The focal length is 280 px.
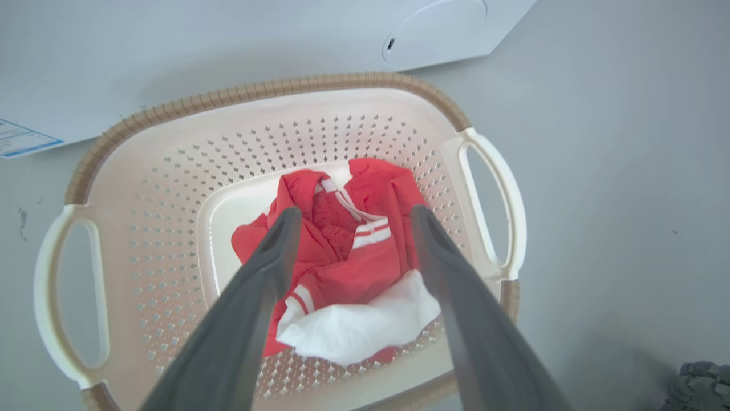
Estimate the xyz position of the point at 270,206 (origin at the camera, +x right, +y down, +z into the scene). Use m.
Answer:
(-0.114, 0.010, 0.351)

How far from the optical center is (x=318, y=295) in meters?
0.209

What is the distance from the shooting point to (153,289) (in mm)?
252

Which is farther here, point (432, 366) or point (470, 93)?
point (470, 93)

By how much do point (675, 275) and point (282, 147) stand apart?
0.563 metres

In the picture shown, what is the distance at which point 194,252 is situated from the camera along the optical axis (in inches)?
12.61

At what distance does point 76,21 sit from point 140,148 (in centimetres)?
9.3

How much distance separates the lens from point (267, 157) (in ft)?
1.015

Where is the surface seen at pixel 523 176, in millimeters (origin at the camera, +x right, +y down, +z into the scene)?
(226, -30, 390)

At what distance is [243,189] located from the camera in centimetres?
34.7

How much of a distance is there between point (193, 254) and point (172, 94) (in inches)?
6.87

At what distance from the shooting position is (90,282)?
31.1 cm

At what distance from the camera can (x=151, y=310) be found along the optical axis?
24.2 cm

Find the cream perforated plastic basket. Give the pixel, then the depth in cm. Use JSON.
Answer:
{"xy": [170, 188], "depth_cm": 27.8}

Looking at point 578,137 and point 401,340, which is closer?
point 401,340

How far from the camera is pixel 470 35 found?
319 millimetres

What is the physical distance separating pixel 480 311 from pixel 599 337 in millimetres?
434
